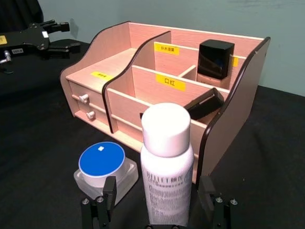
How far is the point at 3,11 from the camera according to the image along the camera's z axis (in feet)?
2.779

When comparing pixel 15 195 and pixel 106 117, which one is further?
pixel 106 117

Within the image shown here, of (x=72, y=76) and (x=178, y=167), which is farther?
(x=72, y=76)

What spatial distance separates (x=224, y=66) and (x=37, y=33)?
0.353 meters

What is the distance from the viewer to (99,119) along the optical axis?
374 mm

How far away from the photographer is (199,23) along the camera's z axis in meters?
0.485

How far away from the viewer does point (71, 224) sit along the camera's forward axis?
0.231 metres

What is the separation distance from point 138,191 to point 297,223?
0.176 m

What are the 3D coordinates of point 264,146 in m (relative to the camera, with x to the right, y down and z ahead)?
(0.166, 0.048, 0.309)

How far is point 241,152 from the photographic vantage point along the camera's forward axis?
30.2cm

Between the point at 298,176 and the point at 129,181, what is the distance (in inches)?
8.46

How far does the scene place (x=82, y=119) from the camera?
39.0 cm

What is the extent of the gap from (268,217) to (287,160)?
10.0 cm

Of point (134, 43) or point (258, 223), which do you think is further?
point (134, 43)

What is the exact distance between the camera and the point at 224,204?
13.5 centimetres

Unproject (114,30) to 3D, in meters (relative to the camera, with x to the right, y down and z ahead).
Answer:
(-0.077, -0.167, 0.412)

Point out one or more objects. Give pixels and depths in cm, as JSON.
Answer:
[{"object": "box", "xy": [233, 111], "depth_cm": 26.2}, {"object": "table", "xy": [33, 149], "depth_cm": 33.4}, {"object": "bottle", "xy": [166, 159], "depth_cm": 14.9}, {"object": "jar", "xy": [103, 162], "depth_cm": 23.2}]

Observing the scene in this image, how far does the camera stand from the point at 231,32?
0.452 meters
